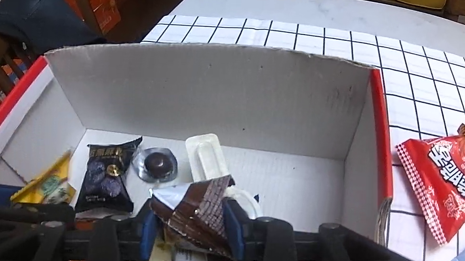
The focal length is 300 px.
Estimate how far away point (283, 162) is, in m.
0.26
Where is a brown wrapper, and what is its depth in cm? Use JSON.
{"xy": [198, 207], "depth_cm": 13.1}
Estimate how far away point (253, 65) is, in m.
0.20
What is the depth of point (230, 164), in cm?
26.9
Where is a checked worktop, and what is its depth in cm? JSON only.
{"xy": [400, 55], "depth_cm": 31.9}
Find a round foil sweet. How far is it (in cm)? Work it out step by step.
Location: (157, 164)
Edge pixels: (153, 147), (155, 182)
Size in pixels = sqrt((155 - 153)**2 + (182 - 147)**2) = 35 px
Actual size ~ 3.3 cm
Depth = focal length * actual size / size in pixels = 300 * 3.3 / 35 = 28.3 cm
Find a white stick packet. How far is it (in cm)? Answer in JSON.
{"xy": [205, 157], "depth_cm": 22.7}
